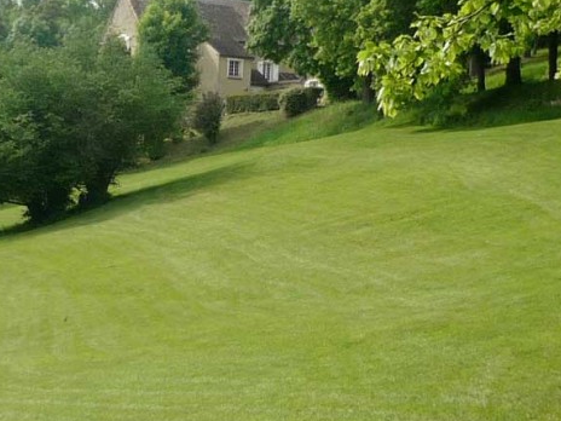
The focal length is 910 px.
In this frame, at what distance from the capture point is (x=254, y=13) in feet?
204

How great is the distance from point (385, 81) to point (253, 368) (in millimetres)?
6629

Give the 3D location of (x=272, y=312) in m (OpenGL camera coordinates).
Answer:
(-0.16, -2.09, -18.63)

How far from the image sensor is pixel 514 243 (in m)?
20.7

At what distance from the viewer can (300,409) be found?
1121 centimetres

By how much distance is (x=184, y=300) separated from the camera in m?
21.2

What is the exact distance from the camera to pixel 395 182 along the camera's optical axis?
98.4ft

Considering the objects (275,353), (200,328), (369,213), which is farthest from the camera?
(369,213)

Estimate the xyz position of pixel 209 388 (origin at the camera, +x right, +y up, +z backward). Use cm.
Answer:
(-101, -254, -1297)

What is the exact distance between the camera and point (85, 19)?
53.9 metres

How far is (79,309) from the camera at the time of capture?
21.9m

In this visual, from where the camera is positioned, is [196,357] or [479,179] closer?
[196,357]

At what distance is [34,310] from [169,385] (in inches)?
404

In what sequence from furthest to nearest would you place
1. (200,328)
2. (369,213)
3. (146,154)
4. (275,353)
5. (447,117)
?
(146,154)
(447,117)
(369,213)
(200,328)
(275,353)

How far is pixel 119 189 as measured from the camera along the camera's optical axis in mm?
46438

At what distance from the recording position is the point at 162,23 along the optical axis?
67012mm

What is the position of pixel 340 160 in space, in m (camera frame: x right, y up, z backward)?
(2.40, 2.02, -36.75)

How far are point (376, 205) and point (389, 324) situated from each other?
40.8 feet

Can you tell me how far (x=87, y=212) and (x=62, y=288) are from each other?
16332mm

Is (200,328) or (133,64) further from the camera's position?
(133,64)

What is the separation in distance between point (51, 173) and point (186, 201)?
359 inches

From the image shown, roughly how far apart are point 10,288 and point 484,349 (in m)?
17.3

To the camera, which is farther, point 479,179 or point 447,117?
point 447,117
